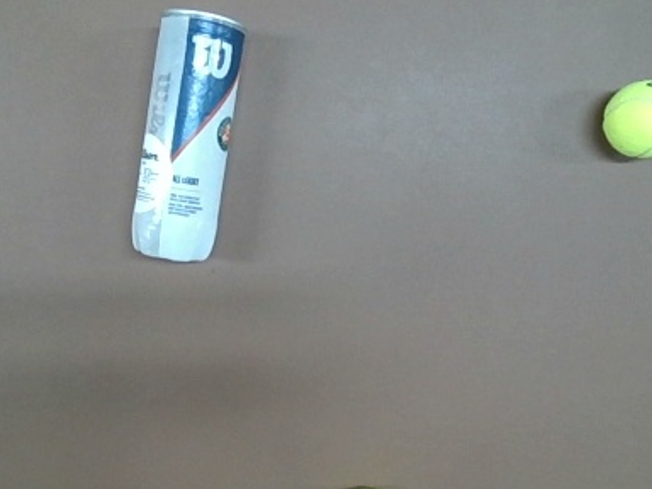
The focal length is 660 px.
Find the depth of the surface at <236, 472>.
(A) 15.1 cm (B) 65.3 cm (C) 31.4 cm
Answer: B
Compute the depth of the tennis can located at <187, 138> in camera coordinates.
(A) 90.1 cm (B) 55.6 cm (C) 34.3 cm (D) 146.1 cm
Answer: B
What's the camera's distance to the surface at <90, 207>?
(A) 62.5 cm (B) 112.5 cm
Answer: A
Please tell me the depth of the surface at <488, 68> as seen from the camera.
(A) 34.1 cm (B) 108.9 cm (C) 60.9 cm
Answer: C
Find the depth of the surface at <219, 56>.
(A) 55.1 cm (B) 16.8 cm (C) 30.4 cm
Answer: A
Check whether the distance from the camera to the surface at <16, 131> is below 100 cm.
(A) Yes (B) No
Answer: A
